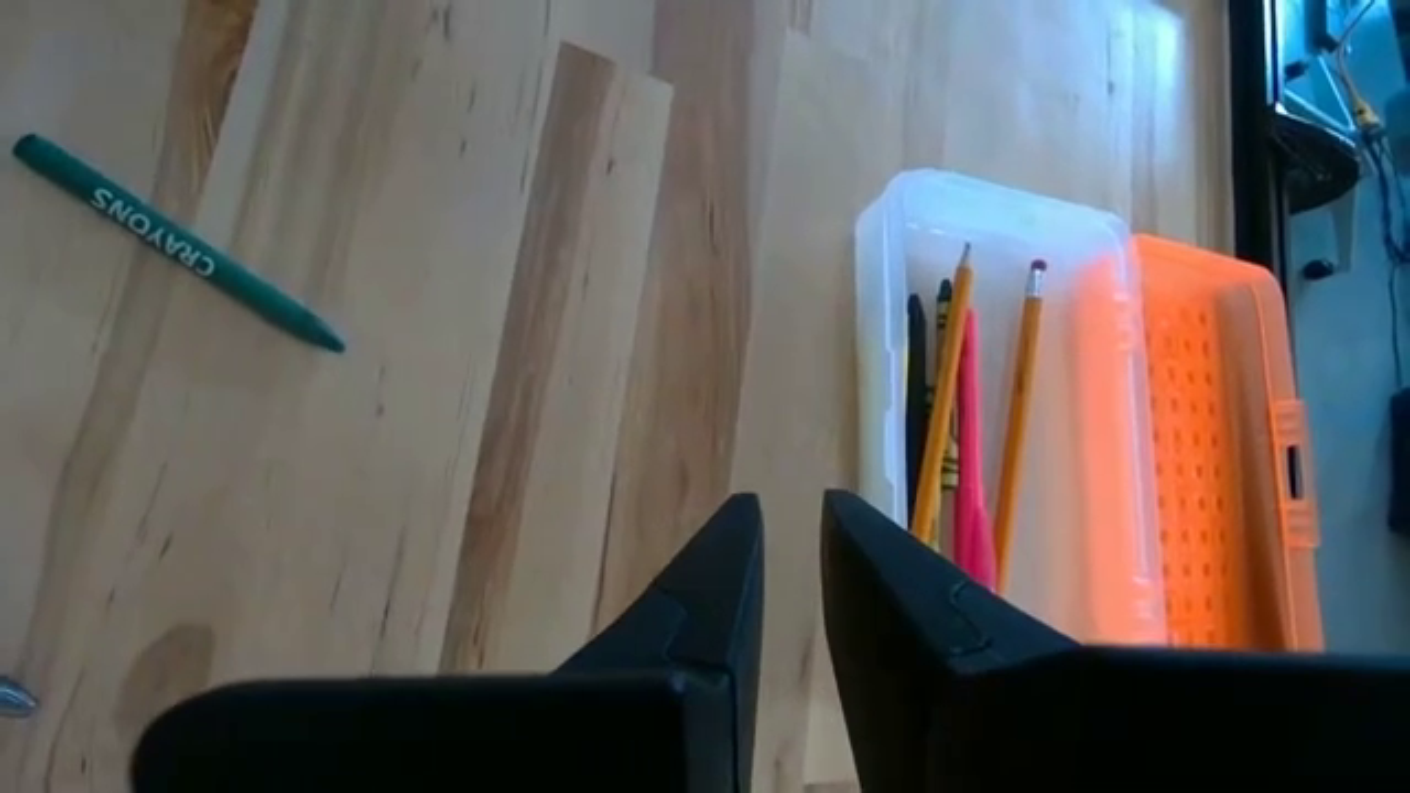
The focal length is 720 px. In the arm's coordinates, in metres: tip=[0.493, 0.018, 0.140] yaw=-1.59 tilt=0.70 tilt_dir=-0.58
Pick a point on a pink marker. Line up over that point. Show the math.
Pink marker: pixel (970, 474)
Going straight down, the gripper lands at: (574, 539)
Offset right in the picture ~ 0.155 m
Offset up in the picture ~ 0.028 m
Picture right, in the arm's axes = (cos(yaw), sin(yaw)) = (cos(-1.59), sin(-1.59)) = (-0.019, -1.000)
Picture up, in the arm's axes = (-sin(yaw), cos(yaw)) = (1.000, -0.019)
Move = offset right * picture right + offset up * picture up = 0.155 * (-0.019, -1.000) + 0.028 * (1.000, -0.019) = (0.025, -0.156) m
Goal = tip + move = (0.493, 0.018) + (0.025, -0.156) = (0.518, -0.138) m
Length of the move = sqrt(0.025**2 + (-0.156)**2) = 0.158 m
Lined up before the move (within 0.02 m)? 0.158 >= 0.02, so no
